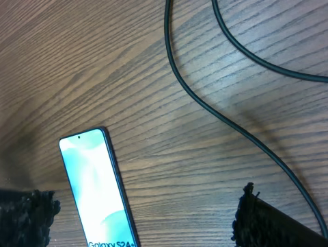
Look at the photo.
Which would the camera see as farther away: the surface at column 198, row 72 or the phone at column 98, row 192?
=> phone at column 98, row 192
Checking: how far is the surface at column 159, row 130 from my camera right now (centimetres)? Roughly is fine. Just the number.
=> 24
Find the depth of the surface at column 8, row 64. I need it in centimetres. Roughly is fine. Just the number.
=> 30
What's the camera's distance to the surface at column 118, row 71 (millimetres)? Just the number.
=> 247
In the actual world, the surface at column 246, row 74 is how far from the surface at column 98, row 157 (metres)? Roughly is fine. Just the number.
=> 0.18
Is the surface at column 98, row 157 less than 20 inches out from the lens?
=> Yes
